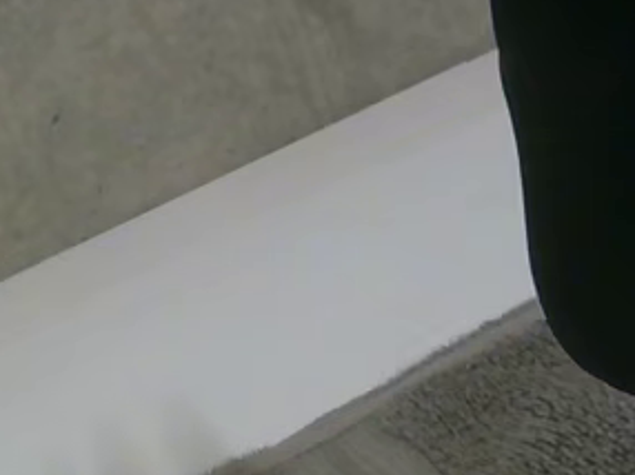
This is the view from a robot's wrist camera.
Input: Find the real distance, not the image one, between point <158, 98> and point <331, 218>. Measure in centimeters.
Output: about 22.1 cm
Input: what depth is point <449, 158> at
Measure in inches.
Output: about 22.4 in
